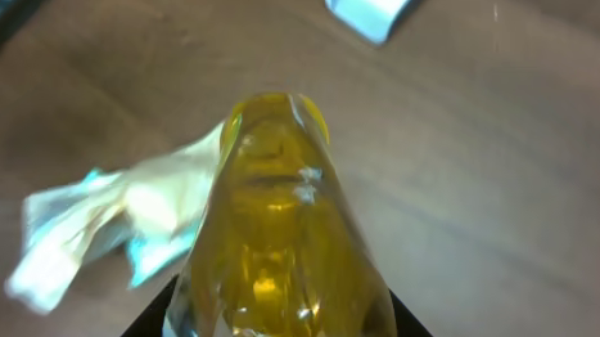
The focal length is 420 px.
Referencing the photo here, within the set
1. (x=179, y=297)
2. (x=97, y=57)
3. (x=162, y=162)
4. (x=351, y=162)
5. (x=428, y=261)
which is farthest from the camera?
(x=97, y=57)

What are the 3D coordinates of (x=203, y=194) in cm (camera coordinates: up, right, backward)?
(-2.1, -7.9, -34.3)

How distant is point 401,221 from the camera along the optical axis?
1.374 ft

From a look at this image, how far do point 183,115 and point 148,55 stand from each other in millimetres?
91

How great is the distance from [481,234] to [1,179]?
51.8 centimetres

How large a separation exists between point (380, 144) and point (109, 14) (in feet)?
1.208

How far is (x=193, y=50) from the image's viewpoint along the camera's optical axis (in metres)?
0.482

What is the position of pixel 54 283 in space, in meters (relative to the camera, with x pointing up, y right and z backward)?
(-0.091, -0.194, -0.327)

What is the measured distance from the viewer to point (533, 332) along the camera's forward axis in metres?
0.387

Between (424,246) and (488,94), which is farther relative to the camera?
(488,94)

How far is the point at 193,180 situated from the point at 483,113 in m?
0.304

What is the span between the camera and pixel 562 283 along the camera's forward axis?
1.296 ft

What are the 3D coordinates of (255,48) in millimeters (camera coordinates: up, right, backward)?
(140, -52, -477)

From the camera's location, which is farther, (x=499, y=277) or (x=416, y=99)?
(x=416, y=99)

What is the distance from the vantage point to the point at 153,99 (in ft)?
1.542

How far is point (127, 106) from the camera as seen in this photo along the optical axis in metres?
0.471

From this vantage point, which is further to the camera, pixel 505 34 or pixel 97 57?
pixel 97 57

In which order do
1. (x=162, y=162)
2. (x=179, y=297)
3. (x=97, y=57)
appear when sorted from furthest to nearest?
(x=97, y=57) > (x=162, y=162) > (x=179, y=297)

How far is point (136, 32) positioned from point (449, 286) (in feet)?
1.466

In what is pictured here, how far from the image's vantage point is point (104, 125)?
46.7 centimetres

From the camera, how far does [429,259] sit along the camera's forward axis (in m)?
0.408

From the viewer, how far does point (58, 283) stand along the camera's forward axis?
1.073ft

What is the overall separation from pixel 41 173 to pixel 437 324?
44.4 cm
